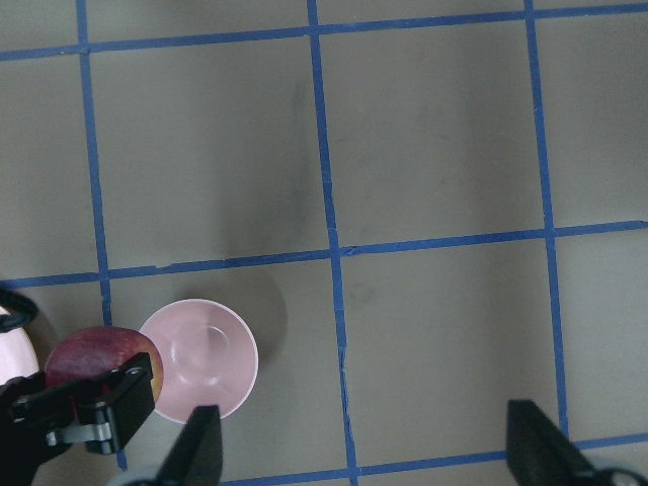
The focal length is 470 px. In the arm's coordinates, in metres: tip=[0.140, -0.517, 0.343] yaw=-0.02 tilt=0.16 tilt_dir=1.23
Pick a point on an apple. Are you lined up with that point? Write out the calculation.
Apple: pixel (91, 351)
Where the gripper would land: (324, 315)
Offset right in the image: about -0.164 m
Offset up in the image: about -0.003 m
Image right, in the arm's axes = (cos(yaw), sin(yaw)) = (cos(-0.02), sin(-0.02)) = (1.000, -0.020)
Image up, in the arm's axes = (-sin(yaw), cos(yaw)) = (0.020, 1.000)
Move = offset right * image right + offset up * image up = -0.164 * (1.000, -0.020) + (-0.003) * (0.020, 1.000) = (-0.164, 0.000) m
New position = tip + move = (0.140, -0.517) + (-0.164, 0.000) = (-0.024, -0.517) m
Length of the move = sqrt((-0.164)^2 + 0.000^2) = 0.164 m
Lined up (within 0.02 m)? 0.164 >= 0.02, so no
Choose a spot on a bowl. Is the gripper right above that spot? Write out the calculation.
Bowl: pixel (206, 344)
Where the gripper would land: (324, 315)
Offset right in the image: about -0.125 m
Offset up in the image: about -0.029 m
Image right, in the arm's axes = (cos(yaw), sin(yaw)) = (cos(-0.02), sin(-0.02)) = (1.000, -0.020)
Image up, in the arm's axes = (-sin(yaw), cos(yaw)) = (0.020, 1.000)
Move = offset right * image right + offset up * image up = -0.125 * (1.000, -0.020) + (-0.029) * (0.020, 1.000) = (-0.126, -0.027) m
New position = tip + move = (0.140, -0.517) + (-0.126, -0.027) = (0.014, -0.544) m
Length of the move = sqrt((-0.126)^2 + (-0.027)^2) = 0.129 m
Lined up (within 0.02 m)? 0.129 >= 0.02, so no
